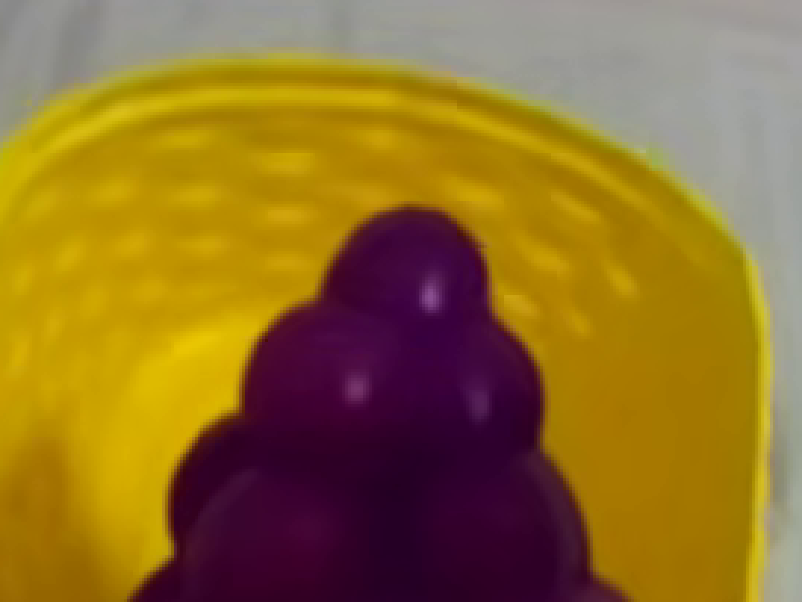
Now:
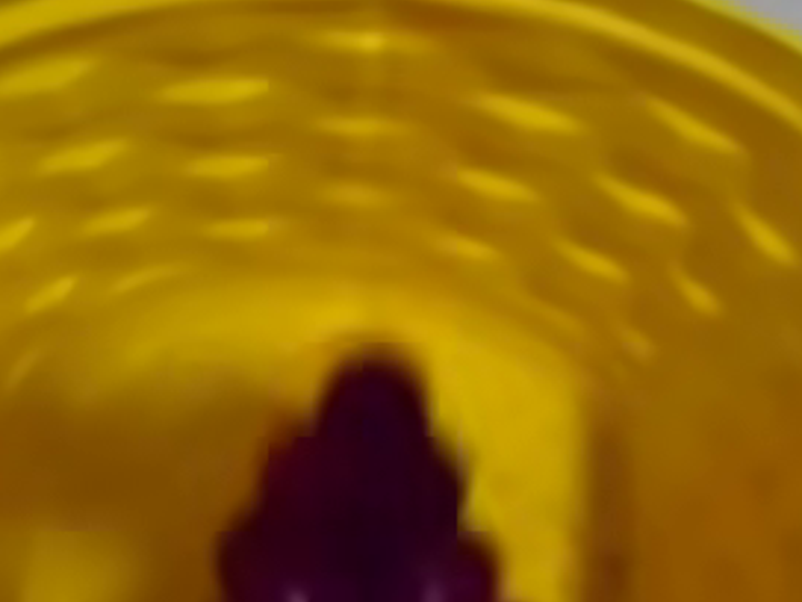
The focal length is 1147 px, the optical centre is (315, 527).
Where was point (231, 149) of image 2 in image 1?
[283, 204]
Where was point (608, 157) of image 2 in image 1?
[525, 223]
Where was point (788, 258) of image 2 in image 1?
[633, 295]
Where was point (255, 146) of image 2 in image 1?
[299, 205]
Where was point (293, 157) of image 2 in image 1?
[322, 214]
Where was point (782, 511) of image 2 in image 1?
[626, 459]
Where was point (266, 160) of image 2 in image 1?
[305, 215]
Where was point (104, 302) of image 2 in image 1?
[178, 304]
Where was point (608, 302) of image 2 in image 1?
[522, 326]
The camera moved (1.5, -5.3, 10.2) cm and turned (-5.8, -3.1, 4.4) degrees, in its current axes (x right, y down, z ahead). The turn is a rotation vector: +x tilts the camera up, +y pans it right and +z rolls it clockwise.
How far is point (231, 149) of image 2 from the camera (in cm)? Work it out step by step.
Match in image 1: (283, 204)
Lens distortion: too large to triangulate
Depth: about 19.9 cm
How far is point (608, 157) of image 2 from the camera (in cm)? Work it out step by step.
Match in image 1: (525, 223)
Lens distortion: too large to triangulate
Depth: about 18.6 cm
